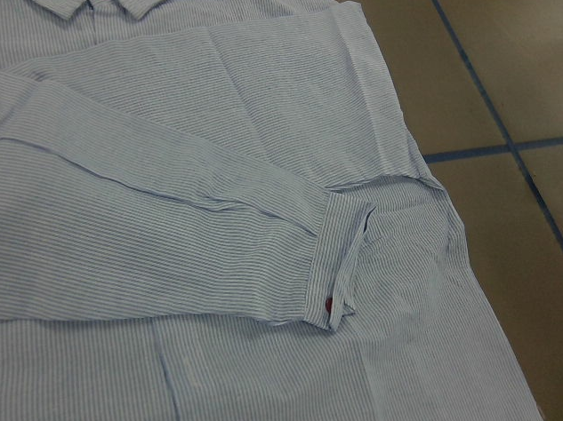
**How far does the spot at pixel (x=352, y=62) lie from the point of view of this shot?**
~42.9 cm

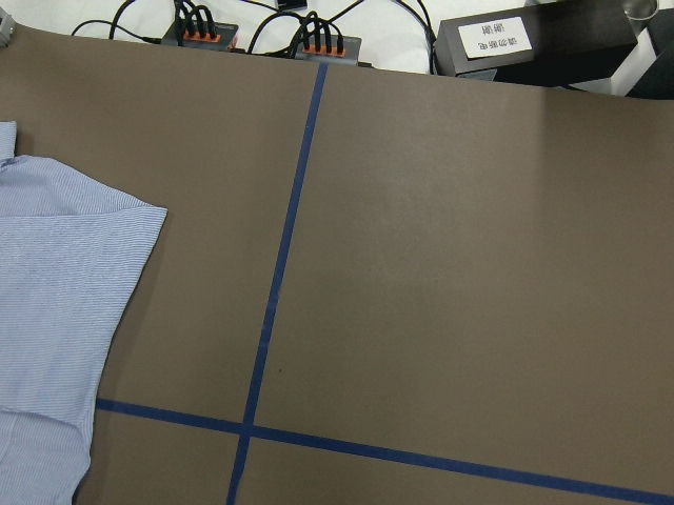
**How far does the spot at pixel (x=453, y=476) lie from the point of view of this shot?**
~42.9 cm

